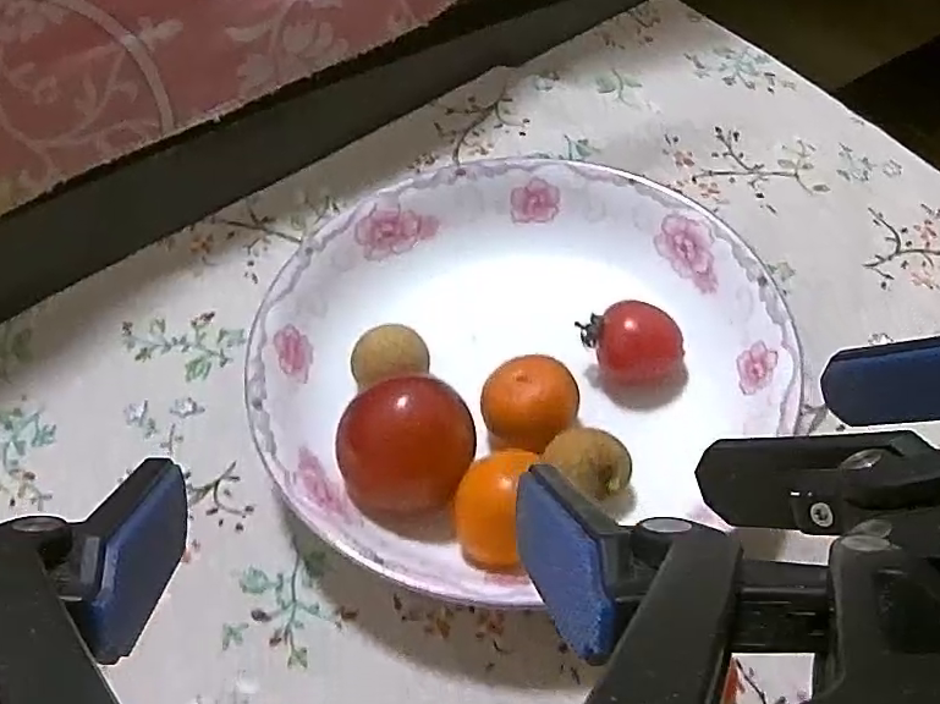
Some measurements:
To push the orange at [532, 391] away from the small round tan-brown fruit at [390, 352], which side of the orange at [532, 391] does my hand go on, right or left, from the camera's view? Left.
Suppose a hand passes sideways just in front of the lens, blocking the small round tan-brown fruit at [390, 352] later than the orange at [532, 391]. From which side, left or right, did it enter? Right.
